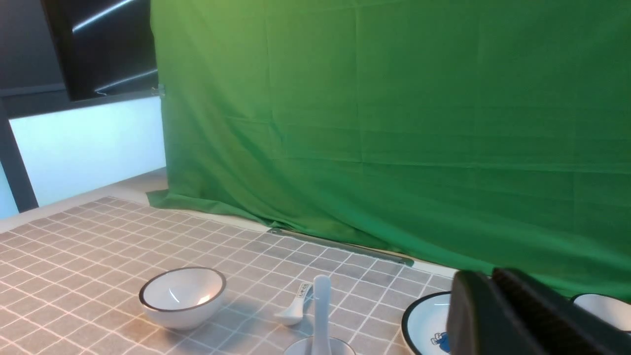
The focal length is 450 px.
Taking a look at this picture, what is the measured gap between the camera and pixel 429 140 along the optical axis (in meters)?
0.724

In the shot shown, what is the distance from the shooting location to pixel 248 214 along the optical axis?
95.0 centimetres

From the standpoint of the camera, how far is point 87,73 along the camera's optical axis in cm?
120.0

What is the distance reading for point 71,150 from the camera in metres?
1.387

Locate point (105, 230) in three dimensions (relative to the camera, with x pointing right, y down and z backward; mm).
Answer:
(-446, 91, -913)

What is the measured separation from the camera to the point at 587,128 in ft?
2.008

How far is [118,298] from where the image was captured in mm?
682

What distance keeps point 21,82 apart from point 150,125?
0.408 m

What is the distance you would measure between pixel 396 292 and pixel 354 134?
28.2cm

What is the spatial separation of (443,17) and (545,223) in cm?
34.2

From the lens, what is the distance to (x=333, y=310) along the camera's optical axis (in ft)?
2.103

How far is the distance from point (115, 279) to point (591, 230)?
2.408 feet

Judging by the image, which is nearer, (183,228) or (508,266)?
(508,266)

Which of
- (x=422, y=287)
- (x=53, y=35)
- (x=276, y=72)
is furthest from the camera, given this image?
(x=53, y=35)

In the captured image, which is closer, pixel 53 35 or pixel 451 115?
pixel 451 115

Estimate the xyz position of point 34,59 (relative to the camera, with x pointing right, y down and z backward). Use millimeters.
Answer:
(-786, -343, -1216)

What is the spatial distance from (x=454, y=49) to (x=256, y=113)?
40.1 centimetres

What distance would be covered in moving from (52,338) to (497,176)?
66.7 cm

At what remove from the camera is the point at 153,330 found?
0.606 m

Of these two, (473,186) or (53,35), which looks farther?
(53,35)

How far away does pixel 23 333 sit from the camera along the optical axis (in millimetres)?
603

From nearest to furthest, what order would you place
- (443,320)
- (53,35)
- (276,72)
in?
(443,320)
(276,72)
(53,35)

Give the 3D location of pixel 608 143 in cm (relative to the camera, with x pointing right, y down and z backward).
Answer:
(38.1, -5.7, -60.5)
